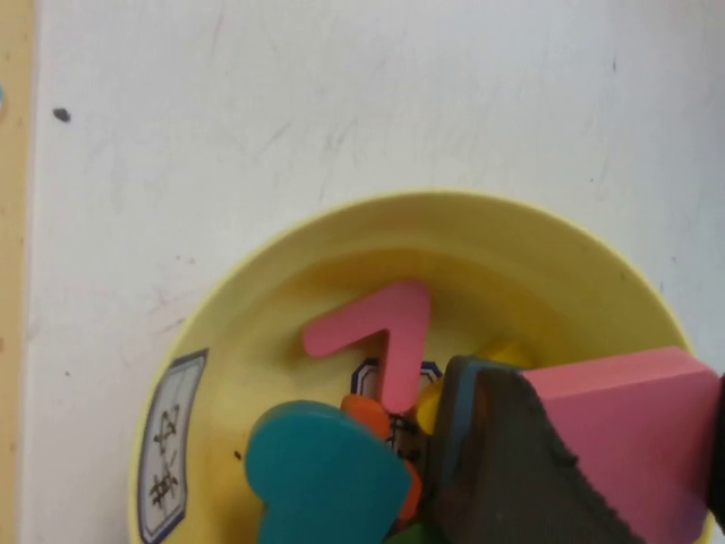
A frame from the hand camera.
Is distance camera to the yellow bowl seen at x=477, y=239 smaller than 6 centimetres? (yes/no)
no
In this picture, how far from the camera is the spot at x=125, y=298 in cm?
17.3 centimetres or so.
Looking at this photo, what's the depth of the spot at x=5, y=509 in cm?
16.6 centimetres from the camera.
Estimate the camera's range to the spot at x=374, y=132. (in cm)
I'd say 18.2 centimetres.
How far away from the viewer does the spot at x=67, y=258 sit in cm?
Estimated at 17.1 centimetres.
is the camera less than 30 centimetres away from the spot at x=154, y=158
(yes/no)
yes
